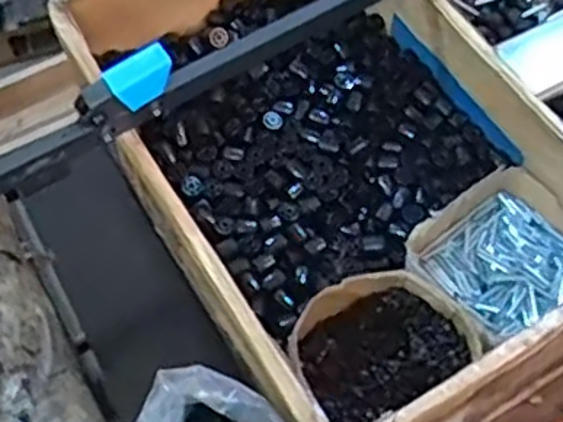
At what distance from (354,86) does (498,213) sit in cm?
20.8

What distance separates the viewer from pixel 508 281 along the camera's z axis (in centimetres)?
82.5

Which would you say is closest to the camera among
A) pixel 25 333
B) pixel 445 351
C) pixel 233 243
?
pixel 25 333

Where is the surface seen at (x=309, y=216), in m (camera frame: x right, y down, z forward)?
(0.028, 0.004, 0.857)

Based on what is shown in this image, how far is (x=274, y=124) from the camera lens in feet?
3.008

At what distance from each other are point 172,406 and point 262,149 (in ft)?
1.065

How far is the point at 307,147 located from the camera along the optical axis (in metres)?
0.896

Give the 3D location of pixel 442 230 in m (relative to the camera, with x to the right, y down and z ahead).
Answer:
(0.160, 0.019, 0.834)

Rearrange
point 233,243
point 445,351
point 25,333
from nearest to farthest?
point 25,333
point 445,351
point 233,243

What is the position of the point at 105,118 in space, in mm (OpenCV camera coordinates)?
(-144, -77, 697)

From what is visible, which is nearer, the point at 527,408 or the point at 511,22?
the point at 527,408

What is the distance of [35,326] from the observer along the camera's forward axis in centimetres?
67.9

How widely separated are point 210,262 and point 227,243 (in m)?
0.158

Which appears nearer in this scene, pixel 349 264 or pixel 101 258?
pixel 349 264

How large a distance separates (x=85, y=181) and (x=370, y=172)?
1.109ft

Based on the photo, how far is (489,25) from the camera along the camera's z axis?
1012 millimetres

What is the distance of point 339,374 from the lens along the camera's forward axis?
2.592ft

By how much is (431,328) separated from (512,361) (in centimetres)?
13.7

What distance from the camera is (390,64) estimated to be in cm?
92.8

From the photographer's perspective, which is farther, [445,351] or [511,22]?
[511,22]

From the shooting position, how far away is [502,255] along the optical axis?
839 mm

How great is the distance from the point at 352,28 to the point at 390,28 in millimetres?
53

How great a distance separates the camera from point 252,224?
86.4cm
